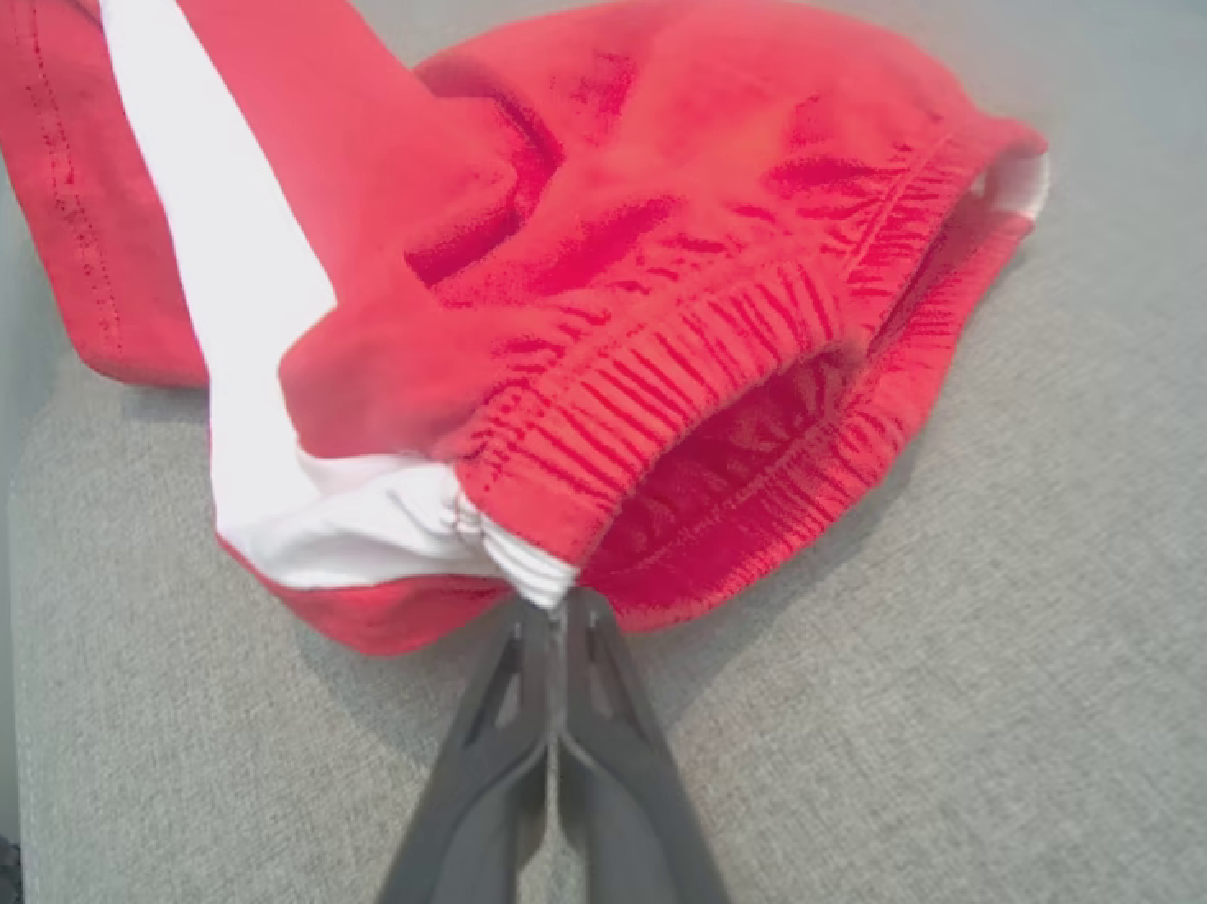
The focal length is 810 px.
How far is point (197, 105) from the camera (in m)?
0.17
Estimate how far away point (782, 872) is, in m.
0.14
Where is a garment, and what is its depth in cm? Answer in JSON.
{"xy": [284, 200], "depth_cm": 15.7}
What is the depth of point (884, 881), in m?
0.13
